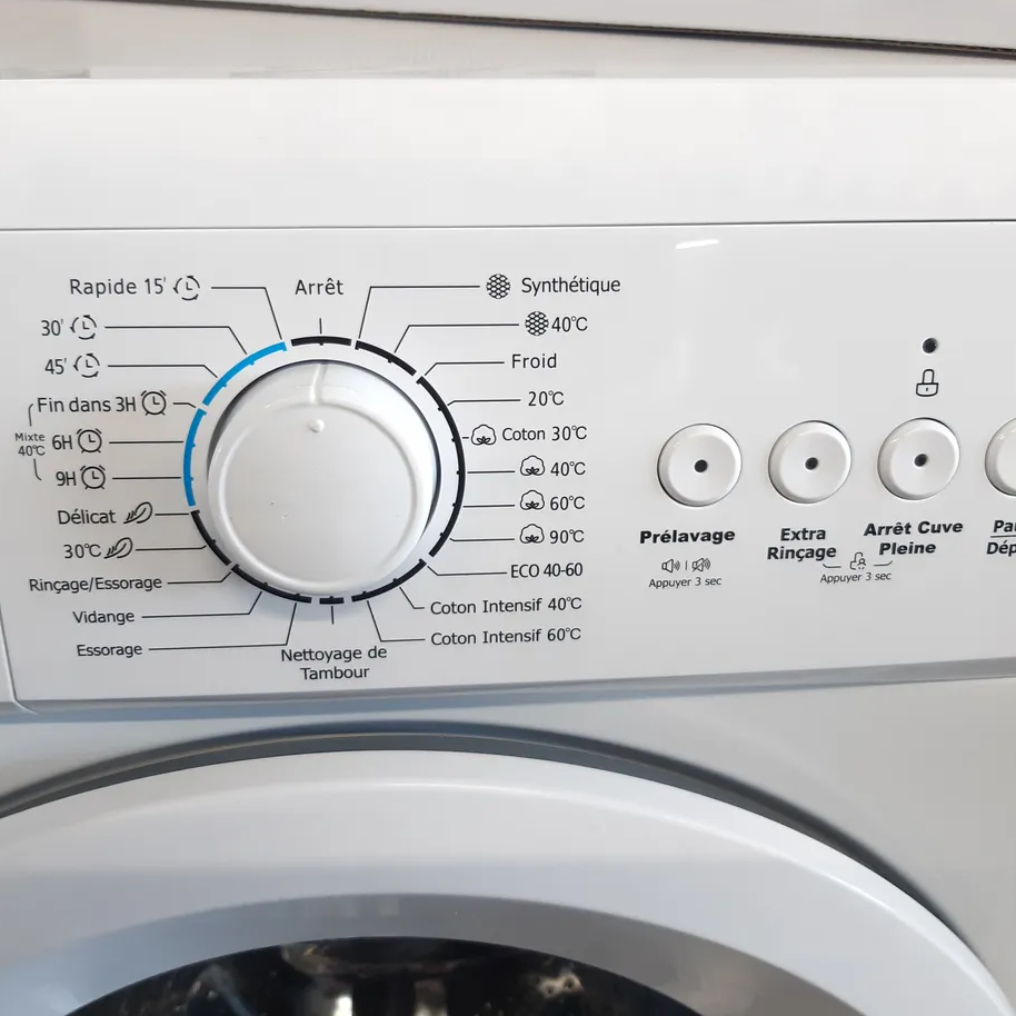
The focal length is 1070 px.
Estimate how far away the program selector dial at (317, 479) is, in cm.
25.2
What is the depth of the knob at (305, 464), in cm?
25.2
